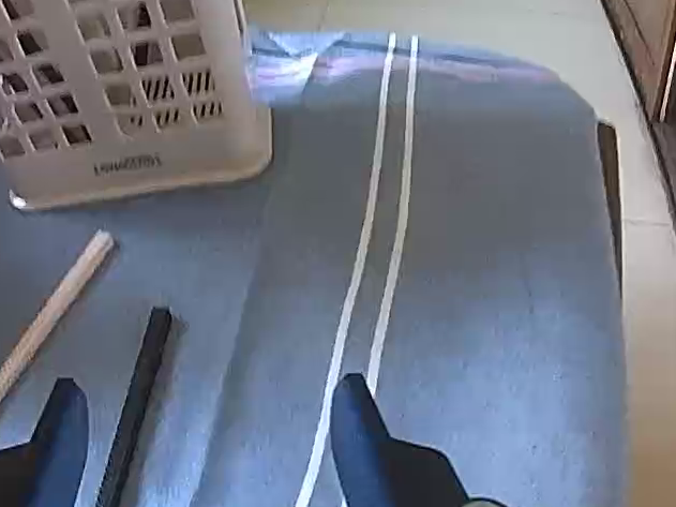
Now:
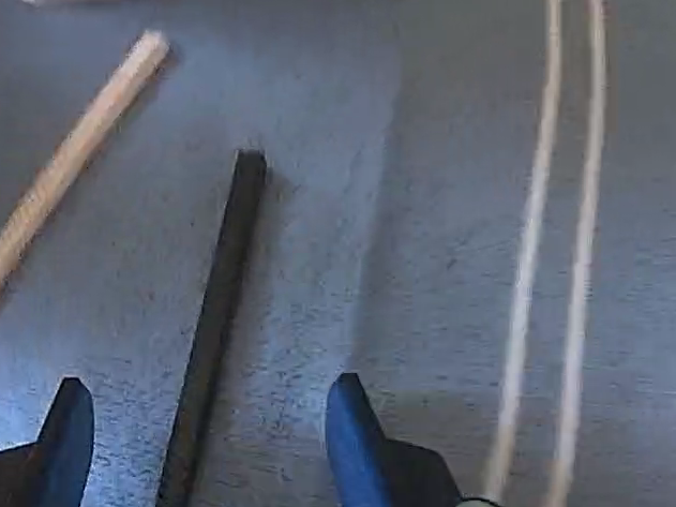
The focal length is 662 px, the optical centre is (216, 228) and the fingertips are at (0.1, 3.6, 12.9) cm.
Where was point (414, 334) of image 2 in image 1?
[258, 415]
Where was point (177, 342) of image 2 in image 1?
[109, 428]
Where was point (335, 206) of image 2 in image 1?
[212, 337]
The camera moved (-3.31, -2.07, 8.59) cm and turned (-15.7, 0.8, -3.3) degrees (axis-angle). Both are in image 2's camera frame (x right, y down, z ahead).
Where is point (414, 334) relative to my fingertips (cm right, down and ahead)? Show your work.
Same point in image 1: (258, 415)
Lens distortion: small
Corrected for the turn = (258, 415) rotated by (15.7, -0.8, 3.3) degrees = (242, 231)
Parallax in x = 242 - 414 = -172 px
Pixels from centre = 242 - 216 = 26 px
Depth = (focal length * move right - pixels from centre * move ahead) / parallax = (662 * (-3.31) - 26 * 8.59) / (-172) = (-2191.22 - 223.34) / (-172) = -2414.56 / (-172) = 14.0 cm
Right of the camera ~ 4.4 cm
Down from the camera ~ 2.3 cm
From the fingertips = (right, down, depth) - fingertips = (4.4, 2.3, 14.0) - (0.1, 3.6, 12.9) = (4.3, -1.3, 1.1) cm
Would closing now pinch that exact spot? maybe
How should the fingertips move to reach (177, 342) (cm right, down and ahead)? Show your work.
Same point in image 1: (109, 428)
Lens distortion: too large to triangulate
Depth ~ 14.3 cm
Right of the camera = (x - centre x) * depth / focal length = (177 - 216) * 14.3 / 662 = -0.8 cm
Down from the camera = (y - centre y) * depth / focal length = (342 - 228) * 14.3 / 662 = 2.5 cm
From the fingertips = (right, down, depth) - fingertips = (-0.8, 2.5, 14.3) - (0.1, 3.6, 12.9) = (-0.9, -1.1, 1.4) cm
Would closing now pinch that exact spot? no
